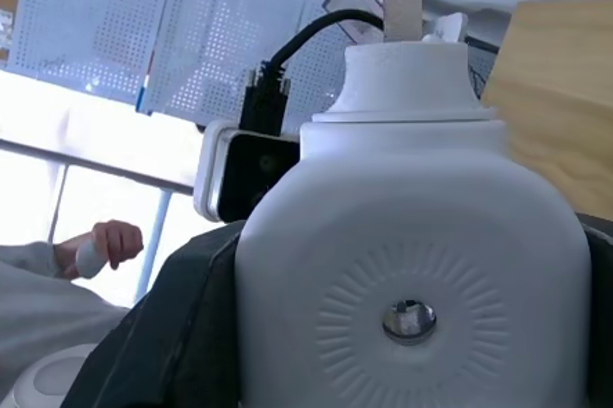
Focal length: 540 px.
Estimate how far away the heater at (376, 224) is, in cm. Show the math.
Physical size: about 5.2 cm
Edge pixels: (245, 224), (580, 224)
Size in pixels = 580 - 245 = 335 px
Distance from the camera = focal length * physical size / size in pixels = 540 * 5.2 / 335 = 8.4 cm
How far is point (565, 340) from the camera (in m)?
0.081
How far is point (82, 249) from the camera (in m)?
0.937
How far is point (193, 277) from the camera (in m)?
0.073
